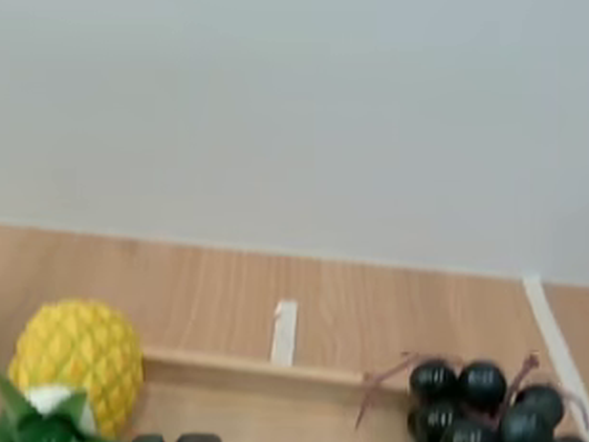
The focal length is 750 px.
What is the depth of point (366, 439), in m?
0.36
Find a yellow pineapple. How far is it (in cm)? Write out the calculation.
Pixel: (77, 345)
Endpoints: (27, 327), (139, 390)
Apparent size = sqrt((139 - 27)**2 + (390 - 327)**2) = 129 px
Real size ~ 5.5 cm
Depth = focal length * real size / apparent size = 750 * 5.5 / 129 = 32.0 cm
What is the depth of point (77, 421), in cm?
29.2
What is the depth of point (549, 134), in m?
0.46
